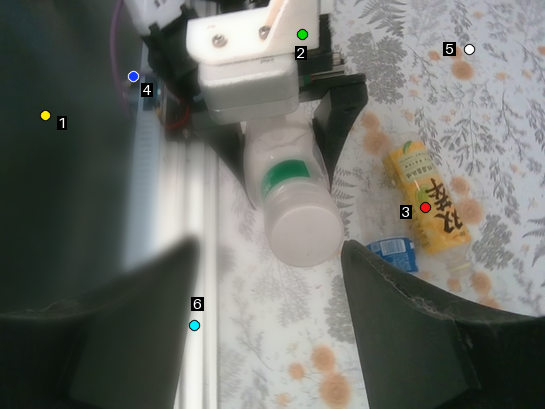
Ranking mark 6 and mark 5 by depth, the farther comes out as mark 5.
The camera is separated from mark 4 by 57.3cm.
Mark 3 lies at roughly 44.9cm from the camera.
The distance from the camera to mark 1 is 54.9cm.
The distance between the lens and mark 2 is 13.3cm.
